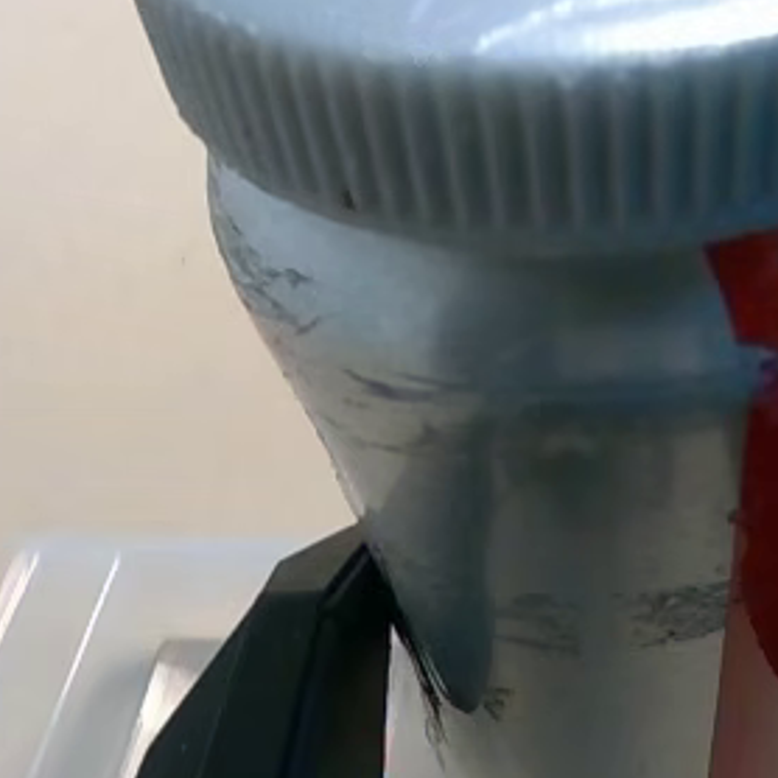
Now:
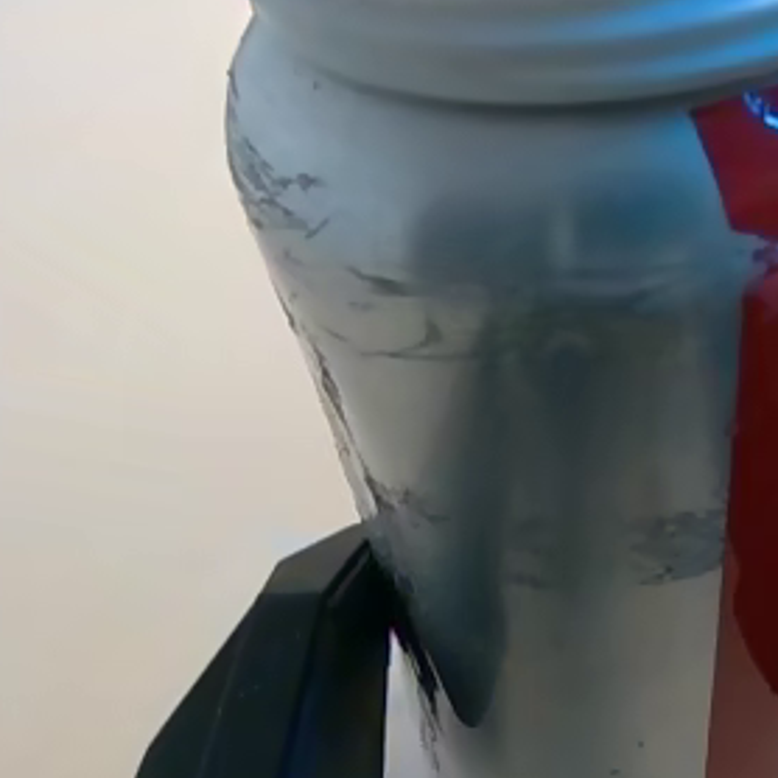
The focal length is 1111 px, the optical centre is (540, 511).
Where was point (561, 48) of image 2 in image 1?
moved
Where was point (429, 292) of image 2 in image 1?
moved
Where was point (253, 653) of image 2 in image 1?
on the gripper
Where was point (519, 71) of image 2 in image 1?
moved
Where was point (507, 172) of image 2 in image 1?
moved
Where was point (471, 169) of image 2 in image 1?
moved
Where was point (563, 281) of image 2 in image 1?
moved
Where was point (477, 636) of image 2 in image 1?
on the gripper
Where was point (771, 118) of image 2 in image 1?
moved
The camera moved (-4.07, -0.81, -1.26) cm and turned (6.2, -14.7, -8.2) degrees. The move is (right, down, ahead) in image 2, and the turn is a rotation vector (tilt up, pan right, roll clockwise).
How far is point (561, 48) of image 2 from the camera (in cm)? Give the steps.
In image 1: it moved, so can't triangulate
Depth by eye ≈ 6.1 cm
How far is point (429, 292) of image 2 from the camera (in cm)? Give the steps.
In image 1: it moved, so can't triangulate
Depth by eye ≈ 7.2 cm
